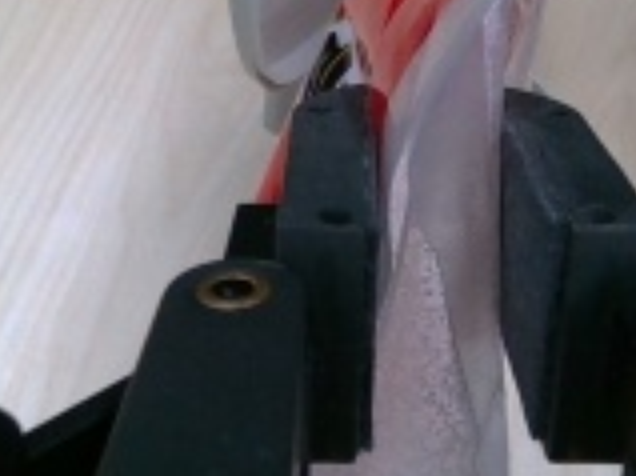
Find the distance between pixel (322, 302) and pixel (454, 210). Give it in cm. 2.4 cm
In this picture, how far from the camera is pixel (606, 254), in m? 0.080 m
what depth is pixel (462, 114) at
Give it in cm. 10.2 cm
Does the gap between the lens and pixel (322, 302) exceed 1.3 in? yes
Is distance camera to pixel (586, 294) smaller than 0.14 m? yes
